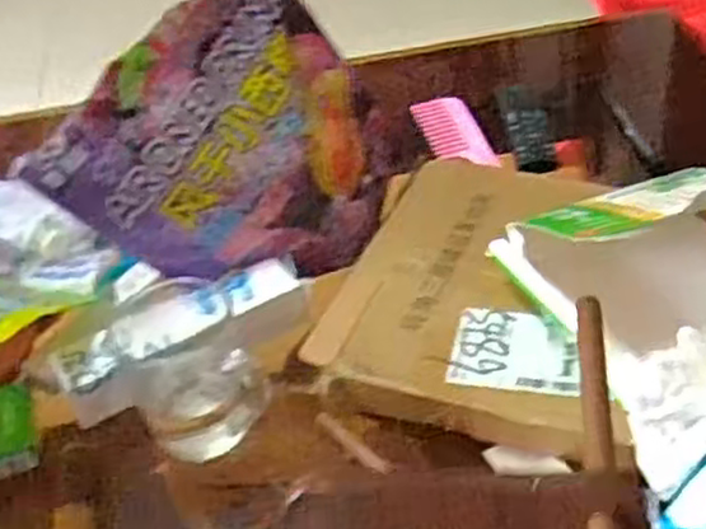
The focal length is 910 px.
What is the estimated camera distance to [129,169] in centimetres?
69.9

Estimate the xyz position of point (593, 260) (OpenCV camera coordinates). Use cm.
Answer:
(19.9, -0.3, 73.5)

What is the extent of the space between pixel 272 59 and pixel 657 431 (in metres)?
0.42

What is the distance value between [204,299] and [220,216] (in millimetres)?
72

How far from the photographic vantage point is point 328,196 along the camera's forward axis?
778 millimetres

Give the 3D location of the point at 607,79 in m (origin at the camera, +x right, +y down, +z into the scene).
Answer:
(0.317, -0.233, 1.098)

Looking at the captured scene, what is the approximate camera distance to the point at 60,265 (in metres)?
0.80

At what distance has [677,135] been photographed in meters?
1.07

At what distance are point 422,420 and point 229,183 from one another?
9.68 inches

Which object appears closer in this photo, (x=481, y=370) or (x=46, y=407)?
(x=481, y=370)

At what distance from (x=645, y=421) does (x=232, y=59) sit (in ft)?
1.38

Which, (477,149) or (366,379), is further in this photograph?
(477,149)

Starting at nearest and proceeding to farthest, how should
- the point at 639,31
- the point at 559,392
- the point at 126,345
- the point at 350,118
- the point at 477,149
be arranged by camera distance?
the point at 559,392 < the point at 126,345 < the point at 350,118 < the point at 477,149 < the point at 639,31

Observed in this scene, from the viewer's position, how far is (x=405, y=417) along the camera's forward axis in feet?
2.08

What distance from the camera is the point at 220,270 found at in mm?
745

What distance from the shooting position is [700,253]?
695 millimetres

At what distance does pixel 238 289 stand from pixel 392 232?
0.443 ft

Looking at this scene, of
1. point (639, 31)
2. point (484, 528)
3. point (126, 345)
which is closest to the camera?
point (484, 528)

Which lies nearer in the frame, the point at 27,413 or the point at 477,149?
the point at 27,413

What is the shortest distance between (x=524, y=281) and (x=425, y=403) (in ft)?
0.38

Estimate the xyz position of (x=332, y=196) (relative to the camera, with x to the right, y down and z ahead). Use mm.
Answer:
(-15, -57, 780)

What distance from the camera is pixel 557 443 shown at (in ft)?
1.98

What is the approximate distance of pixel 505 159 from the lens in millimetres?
895
